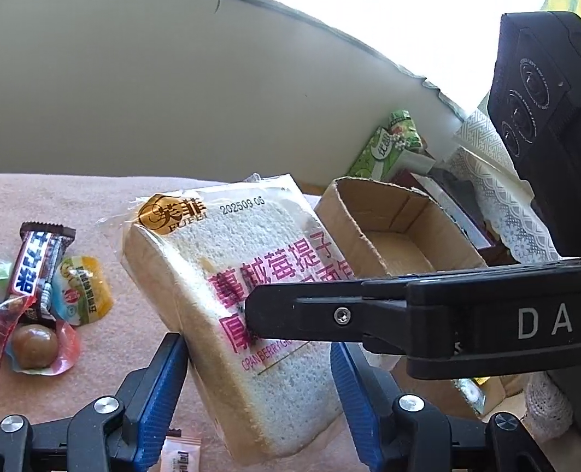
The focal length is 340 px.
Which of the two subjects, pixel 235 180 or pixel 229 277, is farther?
pixel 235 180

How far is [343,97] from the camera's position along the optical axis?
2.581ft

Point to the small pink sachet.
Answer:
[179, 471]

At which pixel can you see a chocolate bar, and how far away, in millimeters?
(40, 267), 154 millimeters

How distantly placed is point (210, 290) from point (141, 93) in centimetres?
59.7

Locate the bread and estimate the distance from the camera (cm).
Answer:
(232, 310), 11.1 cm

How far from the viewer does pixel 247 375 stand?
4.13 inches

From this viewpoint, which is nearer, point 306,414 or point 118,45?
point 306,414

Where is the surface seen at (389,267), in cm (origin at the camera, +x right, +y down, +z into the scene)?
(10.6, 3.2, 34.5)

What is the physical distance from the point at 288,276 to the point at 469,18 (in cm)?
113.1

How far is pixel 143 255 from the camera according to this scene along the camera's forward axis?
0.11 metres

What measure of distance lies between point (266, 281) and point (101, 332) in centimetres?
11.6

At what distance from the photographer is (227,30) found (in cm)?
54.9

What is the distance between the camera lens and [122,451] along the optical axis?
5.9cm

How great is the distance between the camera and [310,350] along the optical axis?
4.77 inches

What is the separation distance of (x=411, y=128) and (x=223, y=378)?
0.91 metres

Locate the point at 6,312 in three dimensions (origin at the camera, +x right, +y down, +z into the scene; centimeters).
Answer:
(-14.0, 3.7, 11.9)

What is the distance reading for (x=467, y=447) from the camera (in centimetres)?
6.2

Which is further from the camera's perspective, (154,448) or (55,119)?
(55,119)

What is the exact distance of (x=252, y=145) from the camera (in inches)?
30.88

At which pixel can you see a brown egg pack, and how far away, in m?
(35, 345), 0.130 m
